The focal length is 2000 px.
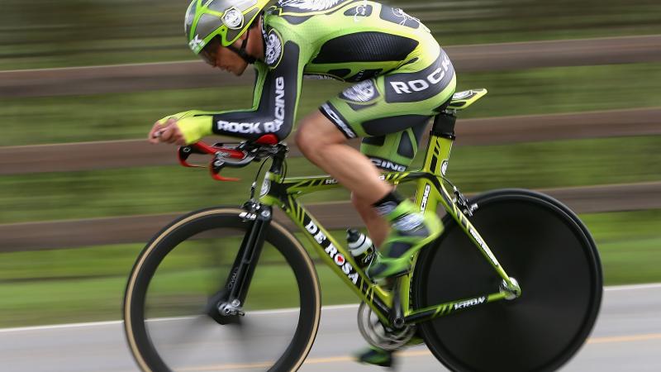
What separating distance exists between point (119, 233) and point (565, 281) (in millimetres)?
4447

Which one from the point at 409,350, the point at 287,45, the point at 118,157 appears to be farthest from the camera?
the point at 118,157

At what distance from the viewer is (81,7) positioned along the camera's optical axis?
1695 cm

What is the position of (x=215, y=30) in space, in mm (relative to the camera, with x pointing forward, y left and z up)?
(7383, 426, 576)

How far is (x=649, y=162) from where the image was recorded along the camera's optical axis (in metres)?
16.2

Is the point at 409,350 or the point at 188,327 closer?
the point at 188,327

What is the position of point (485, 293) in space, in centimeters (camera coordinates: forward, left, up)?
(851, -66, -46)

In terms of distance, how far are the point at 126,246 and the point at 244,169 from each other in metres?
1.11

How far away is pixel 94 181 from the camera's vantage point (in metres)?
15.6

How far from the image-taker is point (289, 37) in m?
7.49

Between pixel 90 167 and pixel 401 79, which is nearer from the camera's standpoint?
pixel 401 79

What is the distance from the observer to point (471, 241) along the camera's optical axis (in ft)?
27.8

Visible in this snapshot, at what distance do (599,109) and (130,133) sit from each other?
169 inches

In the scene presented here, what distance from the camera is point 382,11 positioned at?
8023 millimetres

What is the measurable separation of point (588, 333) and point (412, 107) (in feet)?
4.50

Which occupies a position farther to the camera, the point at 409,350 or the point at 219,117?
the point at 409,350

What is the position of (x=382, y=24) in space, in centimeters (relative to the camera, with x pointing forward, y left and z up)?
(789, -21, 64)

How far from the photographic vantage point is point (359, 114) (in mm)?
7852

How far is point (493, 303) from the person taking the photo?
27.9ft

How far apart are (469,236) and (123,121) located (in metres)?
8.49

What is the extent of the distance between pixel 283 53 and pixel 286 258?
1.03m

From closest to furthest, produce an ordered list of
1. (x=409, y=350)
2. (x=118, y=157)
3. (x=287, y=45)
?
1. (x=287, y=45)
2. (x=409, y=350)
3. (x=118, y=157)

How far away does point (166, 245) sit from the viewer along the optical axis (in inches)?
306
